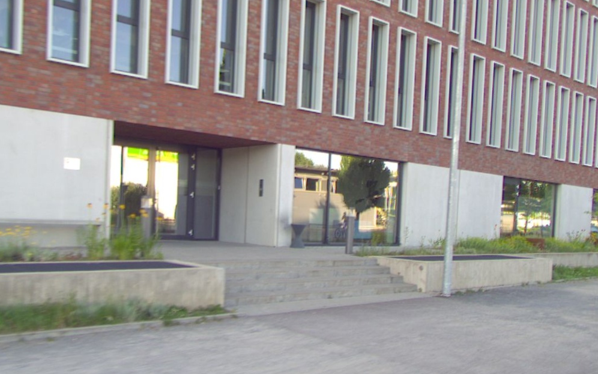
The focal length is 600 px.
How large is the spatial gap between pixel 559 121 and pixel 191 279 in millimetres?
21896

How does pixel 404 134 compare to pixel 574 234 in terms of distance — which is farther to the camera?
pixel 574 234

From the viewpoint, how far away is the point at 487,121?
22.3 m

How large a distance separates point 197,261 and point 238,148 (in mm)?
7126

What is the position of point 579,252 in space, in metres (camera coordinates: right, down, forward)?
(9.07, 2.09, 20.64)

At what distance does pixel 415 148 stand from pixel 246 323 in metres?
12.8

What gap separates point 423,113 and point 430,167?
5.58 ft

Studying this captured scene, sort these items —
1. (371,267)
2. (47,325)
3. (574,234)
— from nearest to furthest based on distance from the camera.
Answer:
1. (47,325)
2. (371,267)
3. (574,234)

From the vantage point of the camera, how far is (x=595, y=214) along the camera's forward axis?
2890 centimetres

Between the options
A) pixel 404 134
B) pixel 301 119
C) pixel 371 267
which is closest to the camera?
pixel 371 267

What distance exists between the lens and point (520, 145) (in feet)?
78.6

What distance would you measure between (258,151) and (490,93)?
10455 millimetres

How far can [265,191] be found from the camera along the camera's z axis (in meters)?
15.7

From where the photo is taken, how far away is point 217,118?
14.1 m

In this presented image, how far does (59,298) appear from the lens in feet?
22.6

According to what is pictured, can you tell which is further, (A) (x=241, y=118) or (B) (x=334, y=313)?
(A) (x=241, y=118)

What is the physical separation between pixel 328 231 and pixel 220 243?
6.23 meters

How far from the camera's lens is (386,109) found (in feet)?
60.8

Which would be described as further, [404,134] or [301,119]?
[404,134]

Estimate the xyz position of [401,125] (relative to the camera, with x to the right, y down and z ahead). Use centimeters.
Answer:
(305, -177, 1890)

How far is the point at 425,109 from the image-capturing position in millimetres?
20577

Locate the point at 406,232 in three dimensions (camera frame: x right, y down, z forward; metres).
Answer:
(3.33, 1.39, 19.25)

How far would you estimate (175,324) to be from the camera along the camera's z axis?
7391 millimetres
